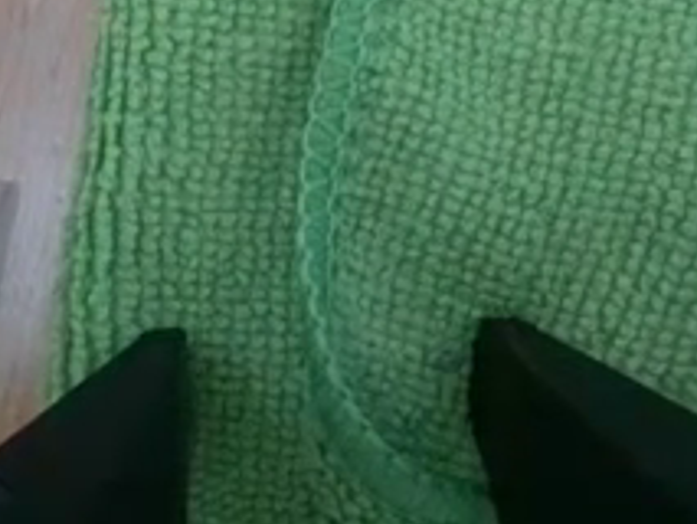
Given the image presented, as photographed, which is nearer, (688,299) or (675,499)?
(675,499)

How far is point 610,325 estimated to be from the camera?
10.7cm

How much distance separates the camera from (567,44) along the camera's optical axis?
107mm

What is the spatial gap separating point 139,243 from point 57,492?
4.2 centimetres

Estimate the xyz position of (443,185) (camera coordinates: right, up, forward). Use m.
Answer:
(0.009, 0.008, 0.106)

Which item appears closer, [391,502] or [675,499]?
[675,499]

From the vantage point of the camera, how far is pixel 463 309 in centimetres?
10.7

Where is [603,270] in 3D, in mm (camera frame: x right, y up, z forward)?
(24, -1, 107)

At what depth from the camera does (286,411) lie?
10.6 centimetres

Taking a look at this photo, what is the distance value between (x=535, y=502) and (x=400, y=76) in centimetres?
4.2

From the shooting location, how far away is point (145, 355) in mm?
96

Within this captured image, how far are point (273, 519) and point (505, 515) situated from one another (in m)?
0.022

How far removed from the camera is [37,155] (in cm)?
10.9

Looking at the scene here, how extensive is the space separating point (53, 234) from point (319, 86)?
3.2cm

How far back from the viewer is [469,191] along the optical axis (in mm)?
106

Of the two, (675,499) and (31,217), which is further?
(31,217)

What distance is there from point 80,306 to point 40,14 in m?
0.031

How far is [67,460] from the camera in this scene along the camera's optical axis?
7.3cm

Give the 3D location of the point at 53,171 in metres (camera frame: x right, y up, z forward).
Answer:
(-0.031, 0.009, 0.109)

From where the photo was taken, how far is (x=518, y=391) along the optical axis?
9.6cm

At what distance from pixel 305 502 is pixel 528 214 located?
36 millimetres
